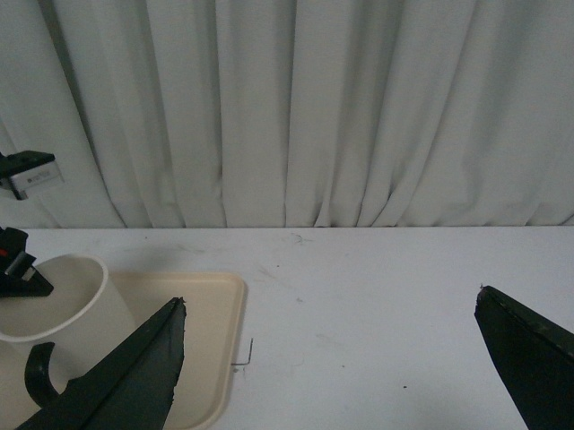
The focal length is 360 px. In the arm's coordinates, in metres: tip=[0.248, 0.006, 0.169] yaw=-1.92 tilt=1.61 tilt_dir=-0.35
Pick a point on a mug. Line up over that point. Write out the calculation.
Mug: pixel (84, 317)
Going straight down, the gripper lands: below the image
Offset right in the image ≈ -0.173 m
Offset up in the image ≈ 0.136 m
Image right, in the arm's axes = (cos(yaw), sin(yaw)) = (cos(-1.92), sin(-1.92)) = (-0.342, -0.940)
Image up, in the arm's axes = (-sin(yaw), cos(yaw)) = (0.940, -0.342)
Move = offset right · image right + offset up · image up = -0.173 · (-0.342, -0.940) + 0.136 · (0.940, -0.342) = (0.187, 0.116) m
Target = tip + move = (0.248, 0.006) + (0.187, 0.116) = (0.435, 0.122) m
Length of the move = √(0.187² + 0.116²) = 0.220 m
Lined up already (within 0.02 m)? 0.220 ≥ 0.02, so no
